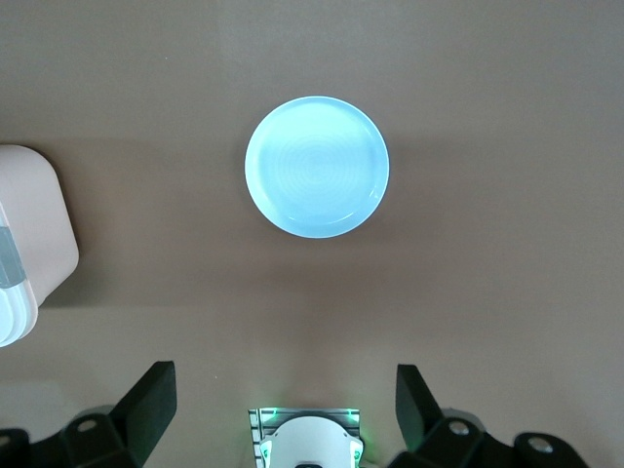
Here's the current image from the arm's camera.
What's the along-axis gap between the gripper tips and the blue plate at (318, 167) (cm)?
about 34.8 centimetres

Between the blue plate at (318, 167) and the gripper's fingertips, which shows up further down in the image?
the gripper's fingertips

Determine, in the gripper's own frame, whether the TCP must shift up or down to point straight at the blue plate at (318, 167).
up

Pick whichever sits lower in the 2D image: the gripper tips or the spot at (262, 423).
the spot at (262, 423)

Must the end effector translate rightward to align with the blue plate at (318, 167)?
yep

